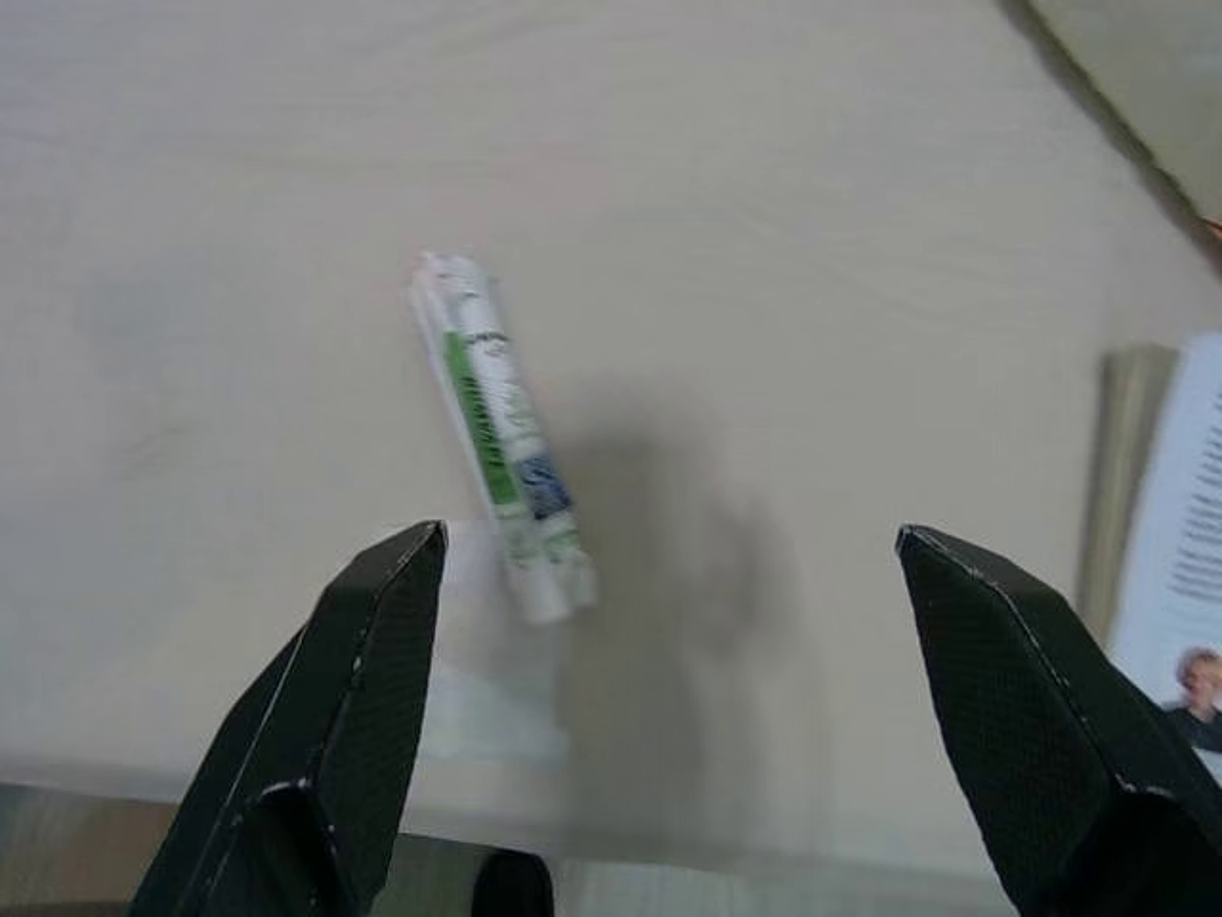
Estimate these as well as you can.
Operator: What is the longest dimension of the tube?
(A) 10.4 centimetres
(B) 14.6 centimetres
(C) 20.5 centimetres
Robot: B
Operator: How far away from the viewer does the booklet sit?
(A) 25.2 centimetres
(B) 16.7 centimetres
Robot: A
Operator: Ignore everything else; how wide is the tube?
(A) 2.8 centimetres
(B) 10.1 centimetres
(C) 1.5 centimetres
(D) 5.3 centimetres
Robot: A
